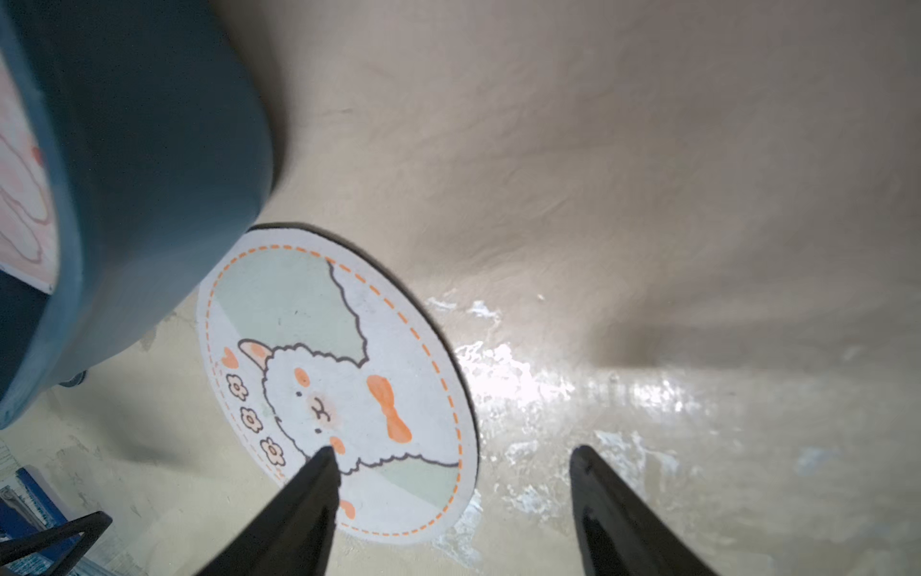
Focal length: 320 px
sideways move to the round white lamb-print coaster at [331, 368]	left: 66 millimeters
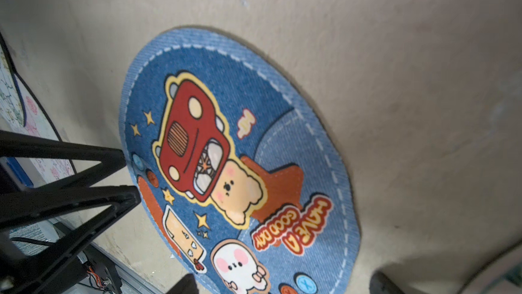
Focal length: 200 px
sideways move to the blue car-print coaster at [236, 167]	left: 26 millimeters
